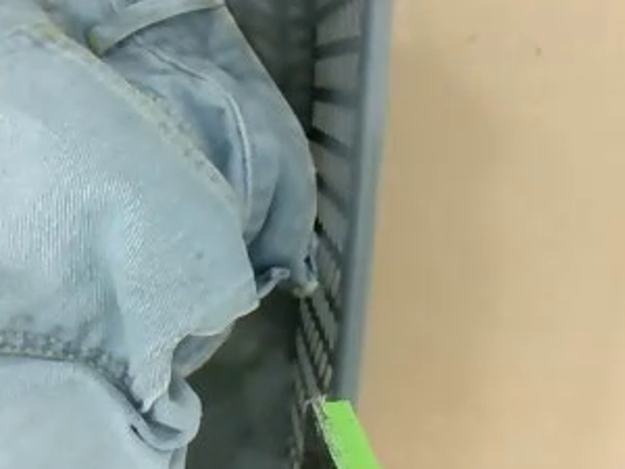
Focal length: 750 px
Operator: Which of these two is further from the camera: the surface at (117, 11), the surface at (444, 232)?
Robot: surface at (444, 232)
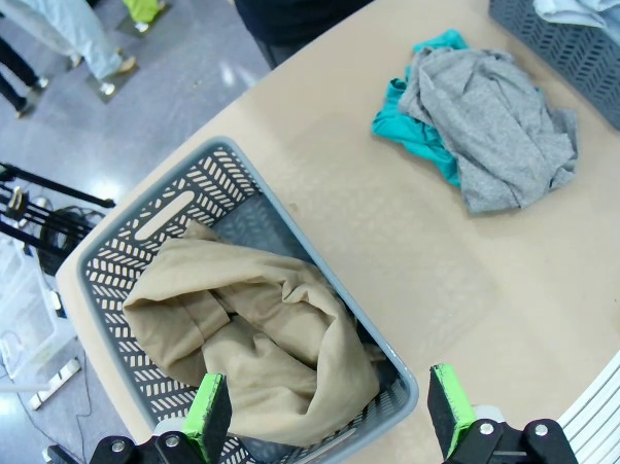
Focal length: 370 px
Operator: Which of these two is further from the camera: the surface at (96, 301), the surface at (191, 50)?
Robot: surface at (191, 50)
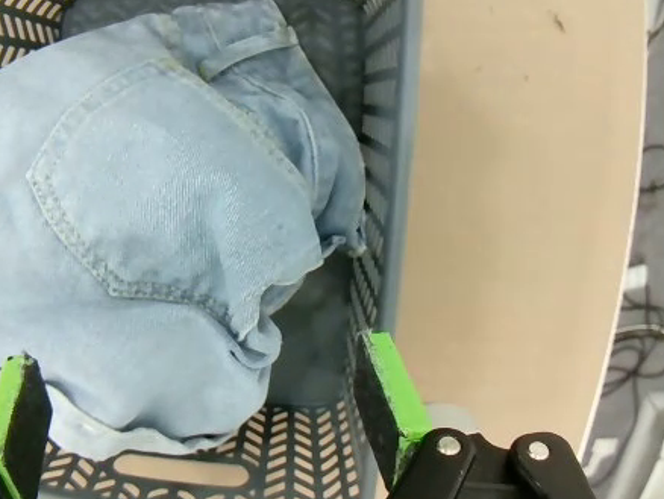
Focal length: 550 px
Operator: Which of these two is further from the camera: the surface at (638, 454), the surface at (25, 47)?
Robot: surface at (638, 454)
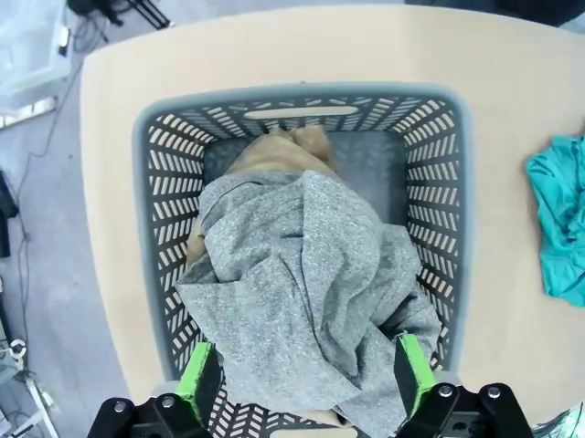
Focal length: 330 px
Operator: Which of these two is further from the camera: the tan garment at (282, 145), the grey tee at (302, 274)?
Robot: tan garment
